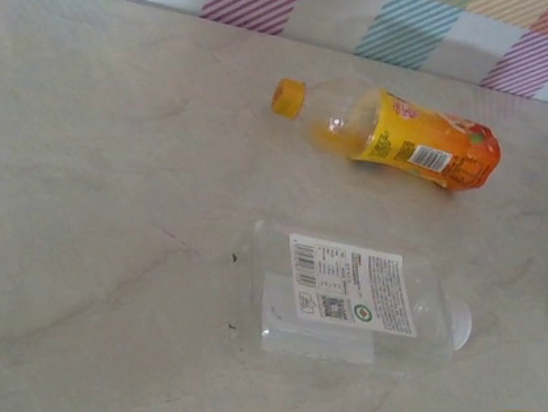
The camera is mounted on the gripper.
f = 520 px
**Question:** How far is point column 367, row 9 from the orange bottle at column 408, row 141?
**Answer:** 17.7 cm

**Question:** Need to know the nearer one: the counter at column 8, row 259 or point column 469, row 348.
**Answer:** The counter at column 8, row 259

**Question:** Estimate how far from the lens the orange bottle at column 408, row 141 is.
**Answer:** 44.8 cm

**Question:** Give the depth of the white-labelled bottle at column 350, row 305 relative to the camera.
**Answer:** 31.9 cm

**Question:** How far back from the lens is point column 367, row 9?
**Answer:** 54.9 cm

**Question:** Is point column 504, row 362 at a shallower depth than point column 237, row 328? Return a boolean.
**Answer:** False

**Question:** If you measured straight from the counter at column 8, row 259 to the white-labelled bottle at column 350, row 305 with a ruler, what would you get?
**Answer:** 21.1 cm

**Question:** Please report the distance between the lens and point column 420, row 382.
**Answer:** 36.9 cm

